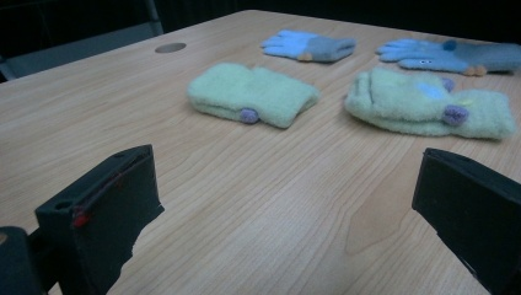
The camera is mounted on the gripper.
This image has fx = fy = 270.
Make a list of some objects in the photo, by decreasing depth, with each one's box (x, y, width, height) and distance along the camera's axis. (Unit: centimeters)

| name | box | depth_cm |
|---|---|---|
| blue knit glove | [262, 30, 93, 33] | 35.0 |
| blue knit glove | [377, 39, 144, 37] | 28.8 |
| light green fuzzy sock | [187, 63, 132, 65] | 23.9 |
| light green fuzzy sock | [344, 68, 172, 71] | 19.6 |

